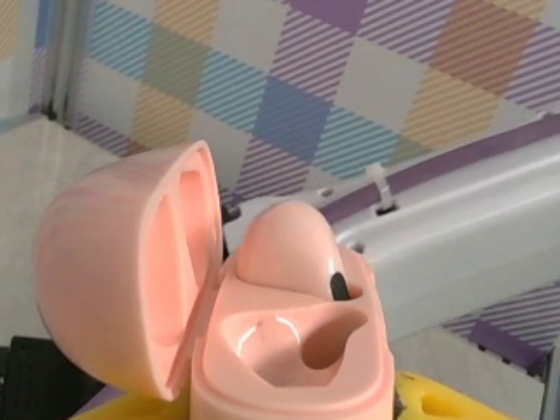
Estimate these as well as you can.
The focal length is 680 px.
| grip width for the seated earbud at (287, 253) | 1.3 centimeters |
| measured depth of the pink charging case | 7.8 centimeters |
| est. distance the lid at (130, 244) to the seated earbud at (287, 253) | 2.3 centimeters |
